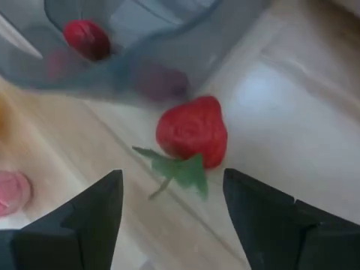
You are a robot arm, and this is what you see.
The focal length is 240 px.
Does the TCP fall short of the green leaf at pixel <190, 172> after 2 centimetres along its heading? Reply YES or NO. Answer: NO
